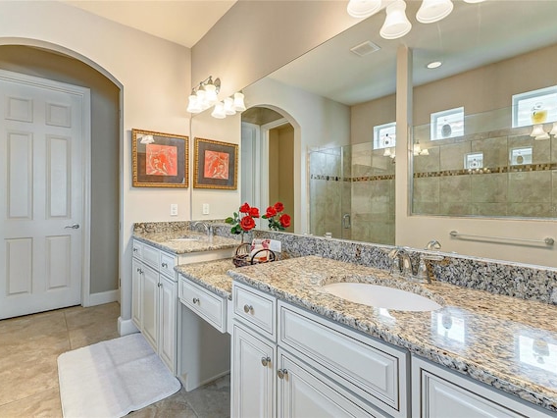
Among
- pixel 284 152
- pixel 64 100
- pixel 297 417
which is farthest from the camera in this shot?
pixel 64 100

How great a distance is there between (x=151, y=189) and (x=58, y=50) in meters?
1.34

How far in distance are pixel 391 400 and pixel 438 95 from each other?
3.68 ft

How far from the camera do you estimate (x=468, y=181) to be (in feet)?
3.63

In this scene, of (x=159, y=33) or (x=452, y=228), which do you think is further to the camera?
(x=159, y=33)

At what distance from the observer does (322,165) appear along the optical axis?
1678 millimetres

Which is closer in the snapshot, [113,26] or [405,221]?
[405,221]

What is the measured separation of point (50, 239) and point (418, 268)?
3469mm

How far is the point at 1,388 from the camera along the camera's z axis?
175 centimetres

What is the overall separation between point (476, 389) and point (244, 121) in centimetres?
216

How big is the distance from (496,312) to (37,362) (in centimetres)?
282

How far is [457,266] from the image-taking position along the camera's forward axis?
1092 mm

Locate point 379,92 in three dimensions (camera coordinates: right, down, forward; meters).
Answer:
(0.49, -0.57, 1.39)

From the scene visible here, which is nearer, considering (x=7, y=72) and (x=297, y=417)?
(x=297, y=417)

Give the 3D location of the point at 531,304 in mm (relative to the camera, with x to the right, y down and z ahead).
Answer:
(774, 293, 890)

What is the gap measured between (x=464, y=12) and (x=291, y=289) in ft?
4.15

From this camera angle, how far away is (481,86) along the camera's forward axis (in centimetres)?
108

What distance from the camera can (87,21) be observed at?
7.71 ft

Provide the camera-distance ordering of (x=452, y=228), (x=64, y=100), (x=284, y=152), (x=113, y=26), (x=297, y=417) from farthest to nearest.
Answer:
(x=64, y=100) > (x=113, y=26) > (x=284, y=152) > (x=452, y=228) > (x=297, y=417)

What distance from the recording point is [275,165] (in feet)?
6.72

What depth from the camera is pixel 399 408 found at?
693 millimetres

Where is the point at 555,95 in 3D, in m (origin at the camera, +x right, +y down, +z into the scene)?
(0.87, -0.36, 0.92)

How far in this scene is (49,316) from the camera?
2836 mm
